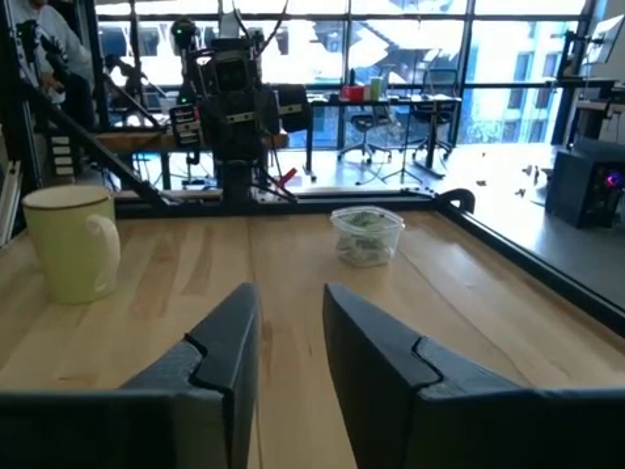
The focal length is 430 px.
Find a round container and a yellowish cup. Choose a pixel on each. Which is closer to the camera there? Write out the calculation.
Round container: pixel (367, 236), depth: about 53.9 cm
Yellowish cup: pixel (72, 243), depth: about 44.4 cm
Compare the depths: 44.4 < 53.9
Closer: yellowish cup
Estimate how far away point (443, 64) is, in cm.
422.6
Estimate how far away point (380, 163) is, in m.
4.14
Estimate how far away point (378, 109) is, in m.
4.05
